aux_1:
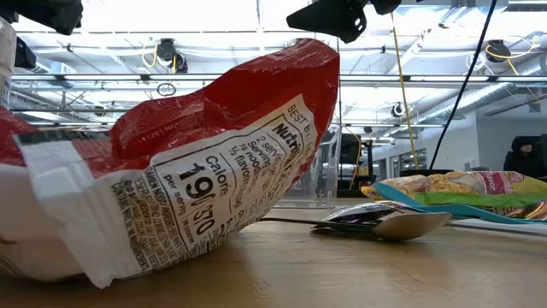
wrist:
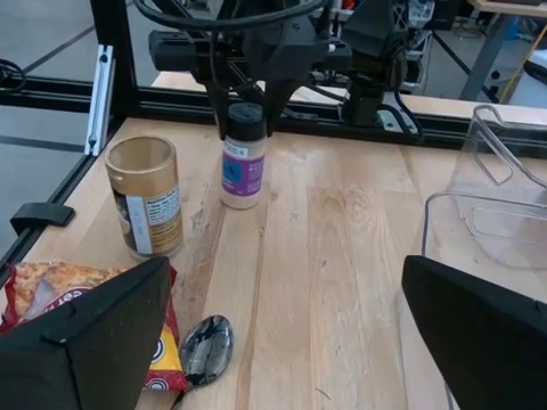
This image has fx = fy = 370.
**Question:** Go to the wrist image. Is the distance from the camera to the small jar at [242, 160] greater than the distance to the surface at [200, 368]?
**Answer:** yes

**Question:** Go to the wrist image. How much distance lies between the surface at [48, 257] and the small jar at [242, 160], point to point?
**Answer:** 21.4 cm

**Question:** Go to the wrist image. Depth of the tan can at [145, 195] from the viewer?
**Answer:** 29.4 cm

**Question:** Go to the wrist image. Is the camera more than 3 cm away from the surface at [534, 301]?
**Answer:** yes

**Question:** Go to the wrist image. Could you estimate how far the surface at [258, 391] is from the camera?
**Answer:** 27.4 cm

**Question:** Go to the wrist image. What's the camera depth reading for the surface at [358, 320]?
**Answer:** 33.1 cm

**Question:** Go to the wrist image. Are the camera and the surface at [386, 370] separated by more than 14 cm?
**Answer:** yes

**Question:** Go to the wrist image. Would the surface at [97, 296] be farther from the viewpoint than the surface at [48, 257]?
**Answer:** no

